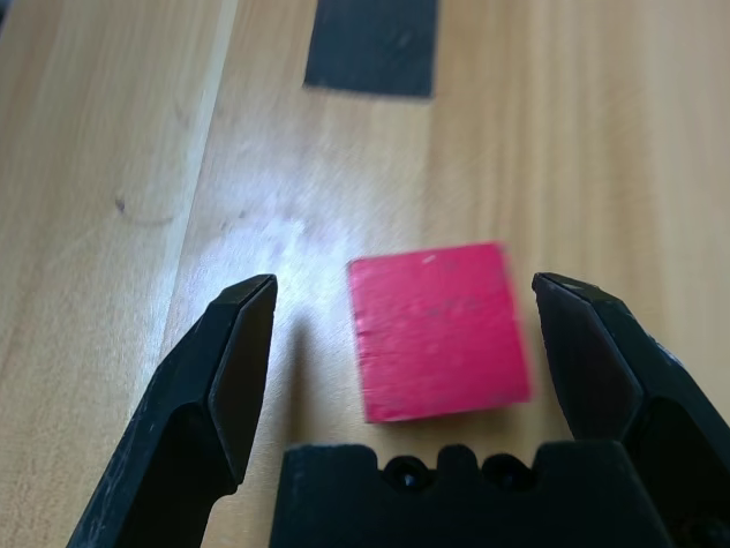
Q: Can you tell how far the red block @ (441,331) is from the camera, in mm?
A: Looks like 104 mm.
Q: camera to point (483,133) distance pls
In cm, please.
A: It's roughly 16 cm from the lens.
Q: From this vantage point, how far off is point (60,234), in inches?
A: Maybe 6 in.
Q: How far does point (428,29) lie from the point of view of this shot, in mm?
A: 177 mm from the camera.
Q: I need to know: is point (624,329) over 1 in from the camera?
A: Yes.
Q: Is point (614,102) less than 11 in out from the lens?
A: Yes.
